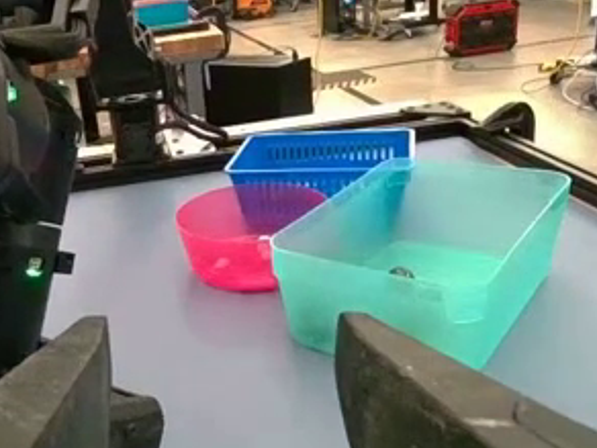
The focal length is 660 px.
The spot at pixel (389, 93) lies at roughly 446.8 cm from the camera.
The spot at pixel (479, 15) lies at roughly 523.0 cm from the camera.
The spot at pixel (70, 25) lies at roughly 24.9 cm from the camera.
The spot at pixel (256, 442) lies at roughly 33.2 cm from the camera.
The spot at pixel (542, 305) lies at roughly 45.2 cm from the camera.
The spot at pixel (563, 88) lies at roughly 422.9 cm from the camera.
